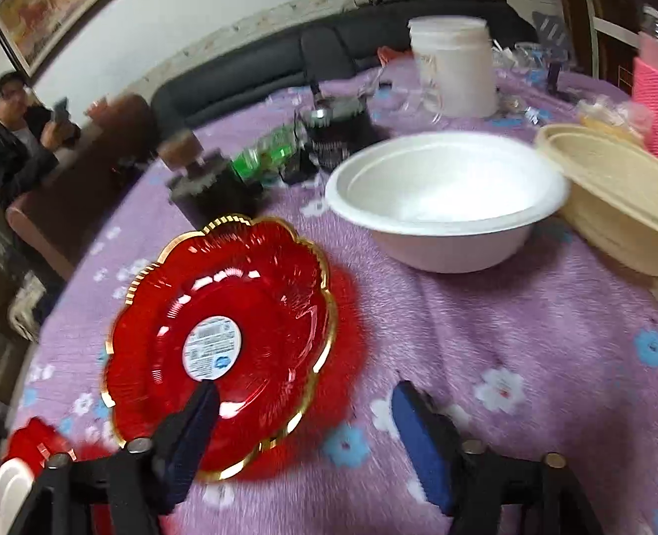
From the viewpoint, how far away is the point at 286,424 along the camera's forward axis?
11.5 cm

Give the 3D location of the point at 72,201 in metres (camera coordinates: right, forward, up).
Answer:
(-1.045, 0.919, 0.316)

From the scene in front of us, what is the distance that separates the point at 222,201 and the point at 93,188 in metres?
1.273

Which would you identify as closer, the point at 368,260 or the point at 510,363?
the point at 510,363

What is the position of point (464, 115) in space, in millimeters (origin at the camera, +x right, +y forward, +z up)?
(139, 264, 158)

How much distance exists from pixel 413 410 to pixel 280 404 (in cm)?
7.2

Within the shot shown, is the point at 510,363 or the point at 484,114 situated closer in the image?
the point at 510,363

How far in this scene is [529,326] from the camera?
0.130 meters

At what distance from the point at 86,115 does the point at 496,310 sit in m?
1.840

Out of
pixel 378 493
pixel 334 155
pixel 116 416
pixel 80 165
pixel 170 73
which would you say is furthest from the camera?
pixel 170 73

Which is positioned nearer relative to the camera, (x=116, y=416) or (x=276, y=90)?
(x=116, y=416)

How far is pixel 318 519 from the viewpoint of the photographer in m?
0.102

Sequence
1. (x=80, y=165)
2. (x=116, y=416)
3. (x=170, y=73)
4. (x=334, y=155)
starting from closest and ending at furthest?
(x=116, y=416) < (x=334, y=155) < (x=80, y=165) < (x=170, y=73)

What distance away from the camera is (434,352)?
0.456 ft

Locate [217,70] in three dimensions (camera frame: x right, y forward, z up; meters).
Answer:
(-0.471, 1.101, 0.904)

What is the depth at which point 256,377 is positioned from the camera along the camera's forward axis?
15.5 cm

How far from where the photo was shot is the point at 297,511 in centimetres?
10.6

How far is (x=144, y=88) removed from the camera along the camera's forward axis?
129.0 cm

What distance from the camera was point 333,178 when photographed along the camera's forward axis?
17.5 cm

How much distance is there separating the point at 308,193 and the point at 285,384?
16.4cm

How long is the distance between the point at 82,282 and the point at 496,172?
0.437 m

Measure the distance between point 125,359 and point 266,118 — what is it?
1.253ft

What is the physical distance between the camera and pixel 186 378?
0.167 meters
